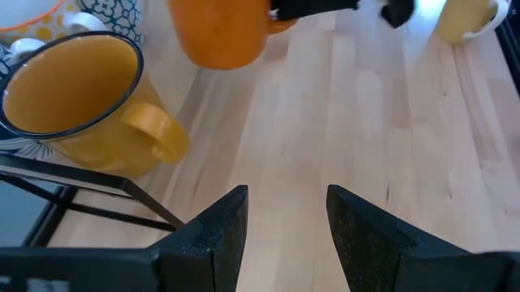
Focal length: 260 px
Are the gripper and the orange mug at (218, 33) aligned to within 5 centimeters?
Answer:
no
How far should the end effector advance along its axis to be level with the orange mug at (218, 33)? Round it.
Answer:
18 centimeters
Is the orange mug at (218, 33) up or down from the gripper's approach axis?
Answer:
up
